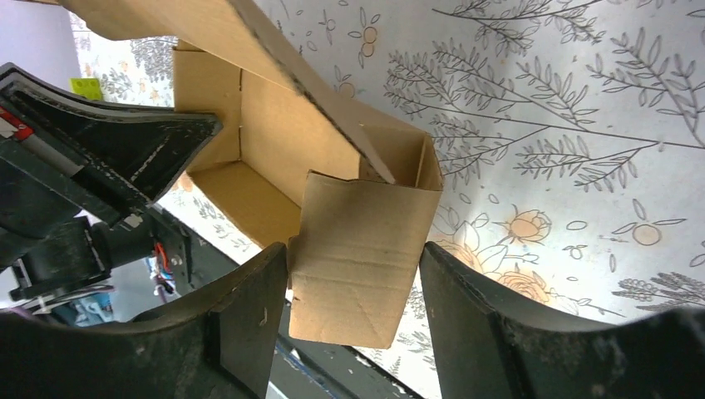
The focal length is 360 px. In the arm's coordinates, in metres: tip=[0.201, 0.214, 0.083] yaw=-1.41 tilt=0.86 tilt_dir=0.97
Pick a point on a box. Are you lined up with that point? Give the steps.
Box: at (317, 203)
Spot straight below the gripper: (353, 247)
Error right in the image ≈ -0.001 m
Error up in the image ≈ 0.024 m
Image right, in the arm's axes = (cos(yaw), sin(yaw)) = (cos(-1.41), sin(-1.41)) = (0.160, -0.987)
Image up, in the arm's axes = (-sin(yaw), cos(yaw)) = (0.987, 0.160)
Move = error right * image right + error up * image up = -0.001 * (0.160, -0.987) + 0.024 * (0.987, 0.160) = (0.024, 0.005) m
New position = tip + move = (0.201, 0.214) + (0.024, 0.005) = (0.225, 0.219) m
Length of the move = sqrt(0.024^2 + 0.005^2) = 0.025 m
Lined up (within 0.02 m)? 0.025 >= 0.02, so no
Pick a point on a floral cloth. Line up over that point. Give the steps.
Floral cloth: at (549, 87)
Spot straight below the gripper: (353, 247)
Error right in the image ≈ 0.048 m
Error up in the image ≈ 0.062 m
Image right, in the arm's axes = (cos(yaw), sin(yaw)) = (cos(-1.41), sin(-1.41)) = (0.160, -0.987)
Image up, in the arm's axes = (-sin(yaw), cos(yaw)) = (0.987, 0.160)
Move = error right * image right + error up * image up = 0.048 * (0.160, -0.987) + 0.062 * (0.987, 0.160) = (0.069, -0.037) m
New position = tip + move = (0.201, 0.214) + (0.069, -0.037) = (0.270, 0.177) m
Length of the move = sqrt(0.069^2 + (-0.037)^2) = 0.078 m
Lined up to begin with (within 0.02 m)? 0.078 >= 0.02, so no
